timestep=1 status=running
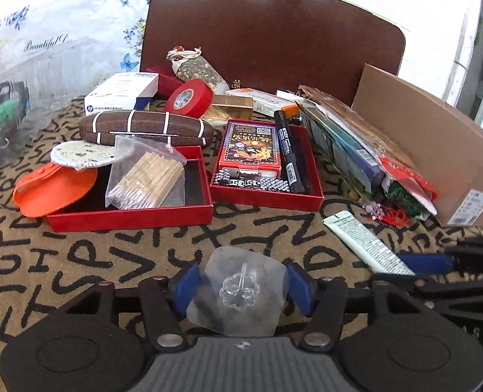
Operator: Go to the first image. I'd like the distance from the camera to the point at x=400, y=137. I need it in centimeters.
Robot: 30.1
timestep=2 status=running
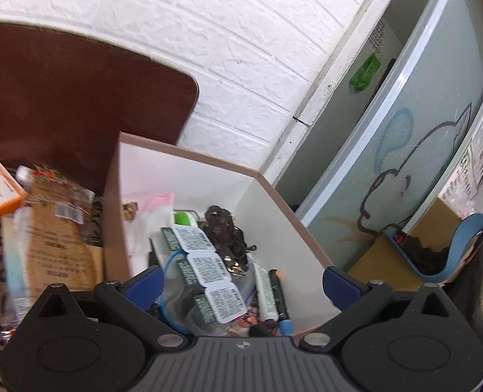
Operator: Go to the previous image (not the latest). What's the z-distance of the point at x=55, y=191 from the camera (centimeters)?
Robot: 16.5
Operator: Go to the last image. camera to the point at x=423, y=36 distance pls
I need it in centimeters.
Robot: 40.4
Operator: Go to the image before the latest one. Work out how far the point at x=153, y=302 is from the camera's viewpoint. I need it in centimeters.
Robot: 7.8
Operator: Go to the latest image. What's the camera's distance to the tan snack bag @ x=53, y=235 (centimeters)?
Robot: 20.9
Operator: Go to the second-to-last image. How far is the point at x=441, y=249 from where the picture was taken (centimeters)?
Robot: 20.7
